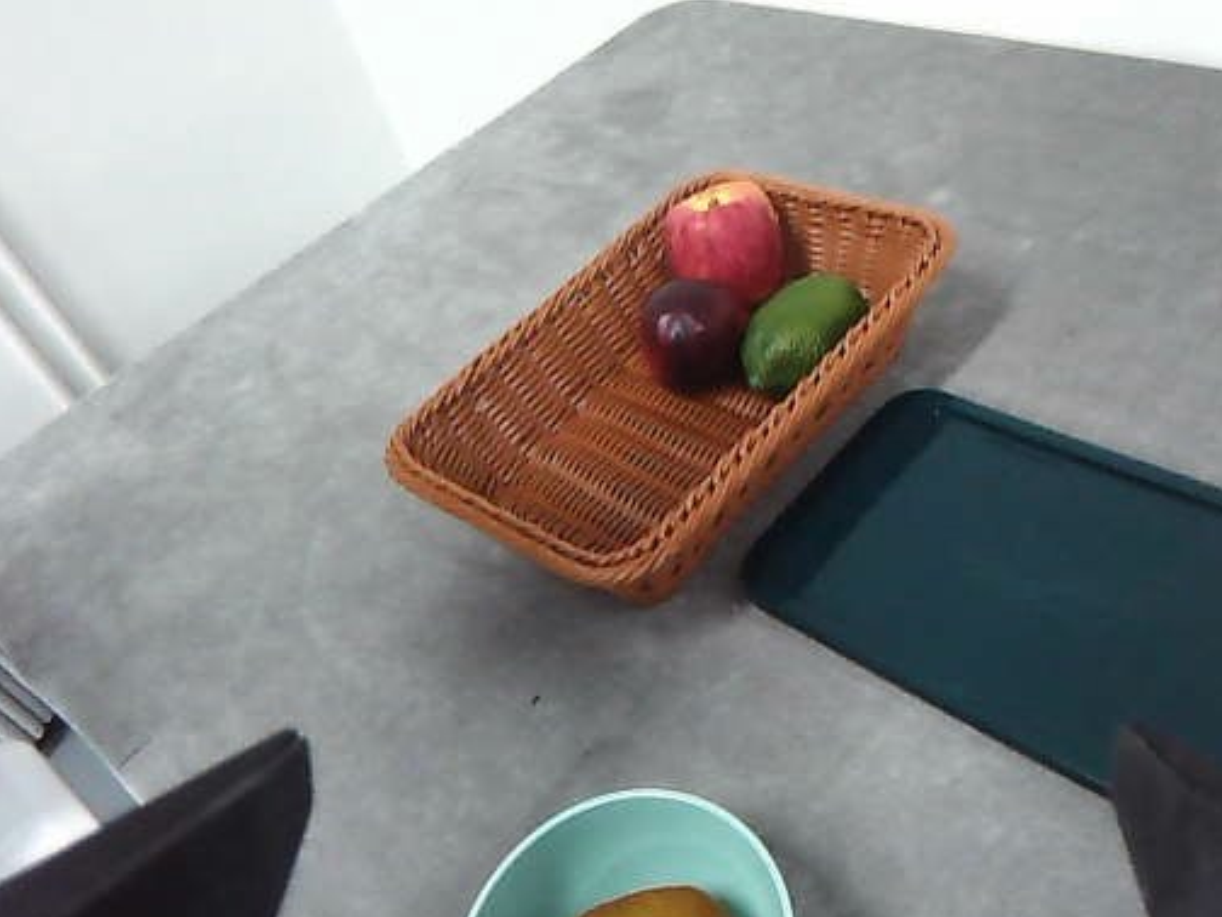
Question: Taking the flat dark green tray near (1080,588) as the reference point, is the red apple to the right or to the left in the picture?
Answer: left

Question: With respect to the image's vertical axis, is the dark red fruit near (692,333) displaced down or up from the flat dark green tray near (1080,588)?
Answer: up

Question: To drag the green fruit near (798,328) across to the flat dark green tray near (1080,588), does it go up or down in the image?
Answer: down

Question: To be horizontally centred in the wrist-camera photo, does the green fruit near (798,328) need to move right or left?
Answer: left

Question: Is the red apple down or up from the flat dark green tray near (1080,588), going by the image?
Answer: up

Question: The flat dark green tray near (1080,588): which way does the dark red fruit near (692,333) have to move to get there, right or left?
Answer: right

